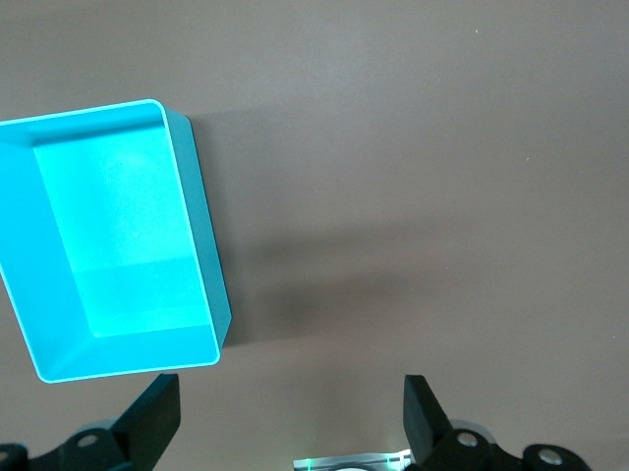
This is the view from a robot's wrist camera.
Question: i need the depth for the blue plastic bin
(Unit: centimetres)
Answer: Roughly 54.8 cm

